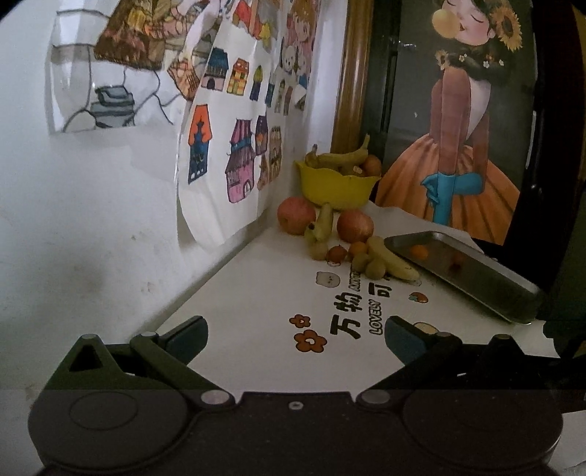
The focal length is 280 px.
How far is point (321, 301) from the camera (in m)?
0.315
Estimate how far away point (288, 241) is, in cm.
46.3
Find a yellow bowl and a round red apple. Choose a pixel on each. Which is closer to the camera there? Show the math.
Yellow bowl: at (322, 185), depth ≈ 61.0 cm
Round red apple: at (296, 212), depth ≈ 46.5 cm
Depths: 46.5 < 61.0
Closer to the camera: round red apple
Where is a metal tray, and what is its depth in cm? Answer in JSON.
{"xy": [454, 261], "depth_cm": 46.5}
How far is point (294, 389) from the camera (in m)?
0.196
